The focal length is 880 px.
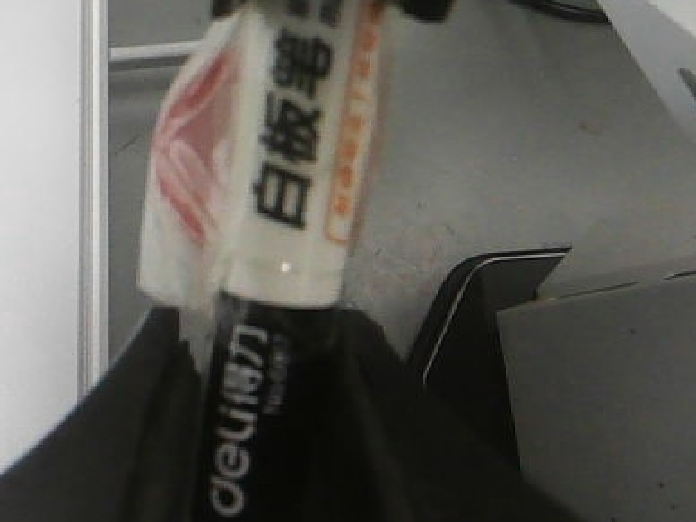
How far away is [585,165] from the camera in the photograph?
121.0cm

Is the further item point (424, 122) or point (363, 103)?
point (424, 122)

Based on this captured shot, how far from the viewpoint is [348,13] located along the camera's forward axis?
9.6cm

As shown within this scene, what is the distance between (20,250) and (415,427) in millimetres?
324

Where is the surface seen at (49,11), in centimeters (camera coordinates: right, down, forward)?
(-14.9, -12.4, 41.9)

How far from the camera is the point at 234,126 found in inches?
3.98

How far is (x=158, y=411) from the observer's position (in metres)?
0.09

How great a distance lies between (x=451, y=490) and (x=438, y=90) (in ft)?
3.86

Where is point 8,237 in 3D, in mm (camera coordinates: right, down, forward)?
(-148, -10, 374)

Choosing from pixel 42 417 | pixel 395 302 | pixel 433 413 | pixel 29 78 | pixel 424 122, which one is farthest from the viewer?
pixel 424 122

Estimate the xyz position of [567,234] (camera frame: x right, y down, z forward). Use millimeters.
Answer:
(283, -37, 1183)

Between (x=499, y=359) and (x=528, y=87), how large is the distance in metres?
0.47

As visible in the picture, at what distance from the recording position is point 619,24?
41.4cm

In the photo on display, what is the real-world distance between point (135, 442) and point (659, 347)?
612 mm

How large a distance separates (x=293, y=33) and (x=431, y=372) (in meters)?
0.93

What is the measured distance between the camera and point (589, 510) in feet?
2.47

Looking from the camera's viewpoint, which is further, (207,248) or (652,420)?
(652,420)

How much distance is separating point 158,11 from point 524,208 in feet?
1.88

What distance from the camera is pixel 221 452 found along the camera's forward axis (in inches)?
4.15

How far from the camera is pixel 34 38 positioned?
40.7 cm

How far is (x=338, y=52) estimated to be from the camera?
98 mm

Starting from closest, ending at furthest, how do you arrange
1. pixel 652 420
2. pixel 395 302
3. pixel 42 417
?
pixel 42 417
pixel 652 420
pixel 395 302

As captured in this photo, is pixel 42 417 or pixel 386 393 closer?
pixel 386 393
